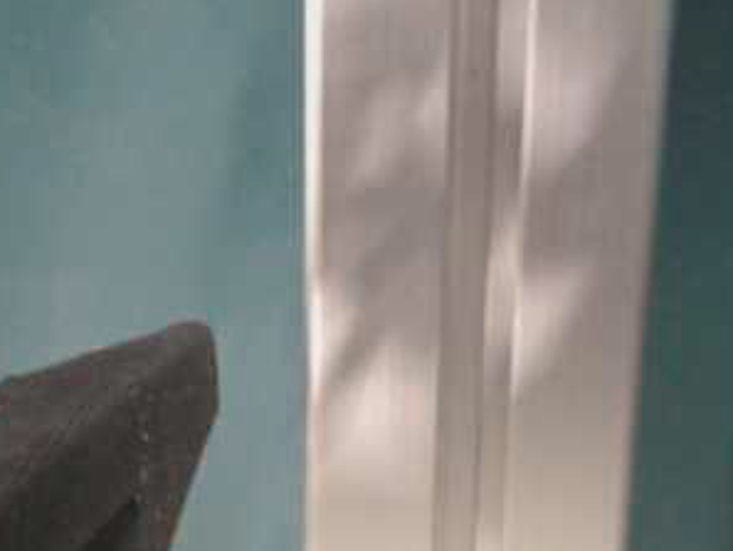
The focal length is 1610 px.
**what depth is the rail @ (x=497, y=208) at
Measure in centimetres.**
13.5 cm

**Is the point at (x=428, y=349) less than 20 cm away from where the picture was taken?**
yes

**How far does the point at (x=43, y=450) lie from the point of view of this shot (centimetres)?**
11.0 cm

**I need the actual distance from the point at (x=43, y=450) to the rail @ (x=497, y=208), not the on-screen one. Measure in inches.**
1.8 in

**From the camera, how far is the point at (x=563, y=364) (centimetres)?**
13.2 cm

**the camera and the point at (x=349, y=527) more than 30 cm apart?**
no

